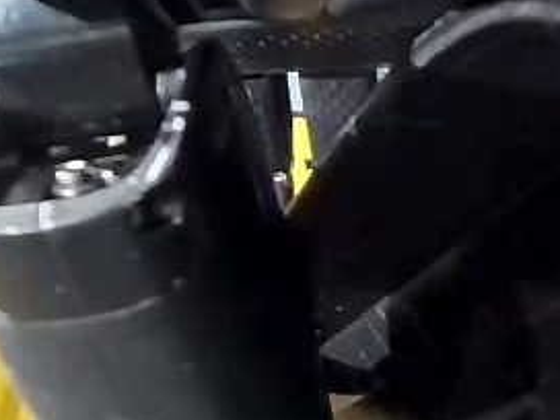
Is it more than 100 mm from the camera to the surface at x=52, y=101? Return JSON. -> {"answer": false}
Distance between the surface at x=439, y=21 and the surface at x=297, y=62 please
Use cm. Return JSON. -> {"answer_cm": 1.7}
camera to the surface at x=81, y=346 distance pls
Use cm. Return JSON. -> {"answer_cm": 6.3}
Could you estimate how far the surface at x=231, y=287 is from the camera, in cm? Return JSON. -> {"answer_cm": 6.5}
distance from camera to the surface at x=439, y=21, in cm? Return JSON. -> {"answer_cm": 6.1}
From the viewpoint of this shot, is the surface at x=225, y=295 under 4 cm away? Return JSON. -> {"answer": false}
